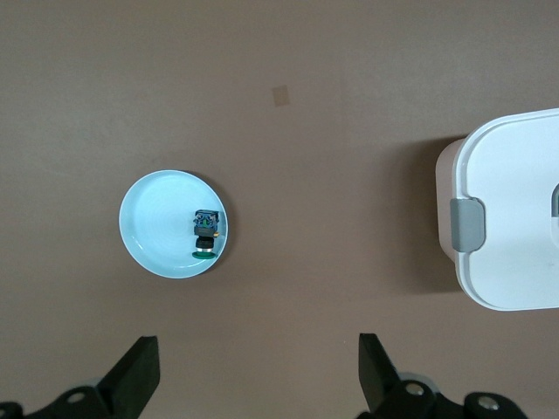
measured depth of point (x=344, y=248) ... 56.6 cm.
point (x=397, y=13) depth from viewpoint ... 49.9 cm.
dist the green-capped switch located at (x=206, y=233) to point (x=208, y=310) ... 15.0 cm.
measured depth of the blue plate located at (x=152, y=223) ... 57.6 cm.
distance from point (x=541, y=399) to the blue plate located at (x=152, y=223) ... 74.5 cm.
